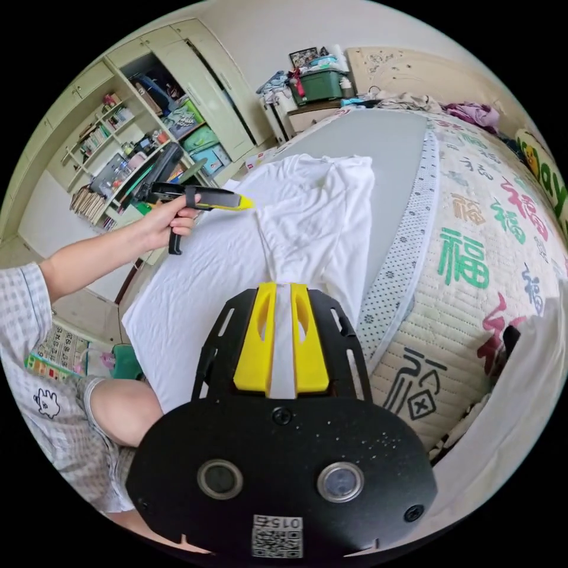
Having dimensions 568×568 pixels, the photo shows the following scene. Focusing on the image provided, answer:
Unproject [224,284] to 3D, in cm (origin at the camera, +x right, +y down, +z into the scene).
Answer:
(-12.0, -0.6, 31.5)

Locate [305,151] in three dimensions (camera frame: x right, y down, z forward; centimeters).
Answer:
(7.4, -51.1, 50.1)

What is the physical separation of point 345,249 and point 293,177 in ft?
0.991

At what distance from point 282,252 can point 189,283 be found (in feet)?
0.800

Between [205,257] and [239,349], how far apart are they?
0.375m

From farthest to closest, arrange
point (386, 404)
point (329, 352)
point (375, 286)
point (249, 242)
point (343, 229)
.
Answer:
point (249, 242) → point (343, 229) → point (375, 286) → point (386, 404) → point (329, 352)

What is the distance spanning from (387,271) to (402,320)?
74 millimetres

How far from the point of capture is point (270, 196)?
1.326ft

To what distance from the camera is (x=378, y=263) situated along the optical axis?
0.227 metres

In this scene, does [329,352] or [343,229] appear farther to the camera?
[343,229]

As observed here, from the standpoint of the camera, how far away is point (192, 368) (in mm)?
256

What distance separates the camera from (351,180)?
0.320m

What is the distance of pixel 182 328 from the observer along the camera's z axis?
12.08 inches

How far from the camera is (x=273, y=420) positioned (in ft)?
0.141

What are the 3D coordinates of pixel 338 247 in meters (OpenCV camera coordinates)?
(0.087, -0.066, 0.259)

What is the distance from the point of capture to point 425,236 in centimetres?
21.6

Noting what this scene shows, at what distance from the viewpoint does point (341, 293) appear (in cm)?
22.5

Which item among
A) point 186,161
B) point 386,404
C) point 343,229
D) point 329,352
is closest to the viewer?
point 329,352

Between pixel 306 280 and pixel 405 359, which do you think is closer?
pixel 405 359

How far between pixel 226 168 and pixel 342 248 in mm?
2692

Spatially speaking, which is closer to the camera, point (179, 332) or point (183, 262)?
point (179, 332)

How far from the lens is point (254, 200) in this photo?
0.426 meters

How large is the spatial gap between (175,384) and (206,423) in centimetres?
32.1
